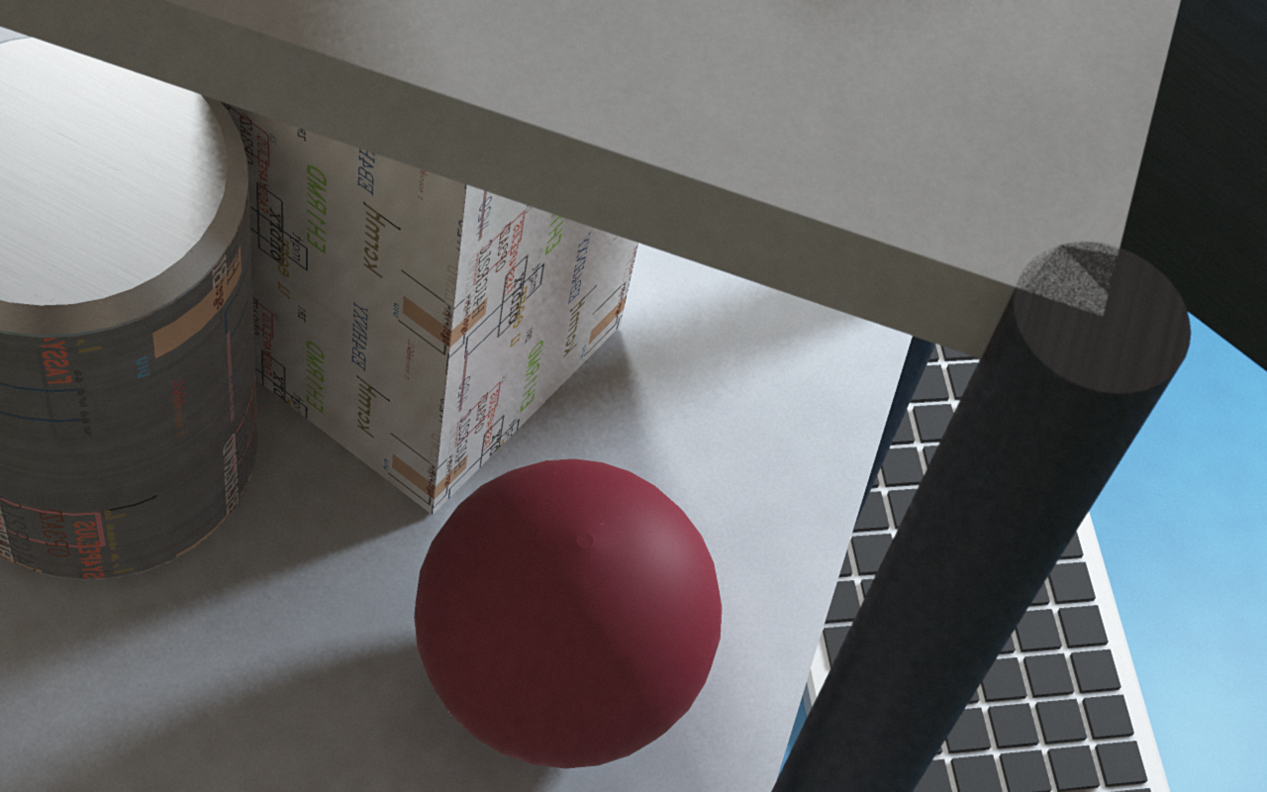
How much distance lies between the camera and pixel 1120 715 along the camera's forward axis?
32.80 inches

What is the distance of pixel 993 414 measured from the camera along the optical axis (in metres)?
0.232

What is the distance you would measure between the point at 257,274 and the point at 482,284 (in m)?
0.069

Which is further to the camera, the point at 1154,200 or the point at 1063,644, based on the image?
the point at 1154,200

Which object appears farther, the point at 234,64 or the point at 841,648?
the point at 841,648

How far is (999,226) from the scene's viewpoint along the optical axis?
229mm

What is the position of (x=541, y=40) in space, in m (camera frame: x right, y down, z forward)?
(-0.010, -0.038, 0.234)

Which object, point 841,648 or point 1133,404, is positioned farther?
point 841,648

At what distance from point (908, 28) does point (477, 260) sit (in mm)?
211

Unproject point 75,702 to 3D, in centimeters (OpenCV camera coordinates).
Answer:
(-12.4, 6.8, 48.7)

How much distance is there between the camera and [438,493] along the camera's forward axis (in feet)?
1.694

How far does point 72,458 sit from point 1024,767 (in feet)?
1.527

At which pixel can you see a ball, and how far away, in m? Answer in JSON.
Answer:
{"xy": [567, 613], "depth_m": 0.444}

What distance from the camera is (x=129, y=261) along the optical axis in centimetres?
41.9

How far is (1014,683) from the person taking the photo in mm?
834

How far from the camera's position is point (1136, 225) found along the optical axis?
3.720 feet

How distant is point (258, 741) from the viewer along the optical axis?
488 mm

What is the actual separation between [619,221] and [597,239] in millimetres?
263
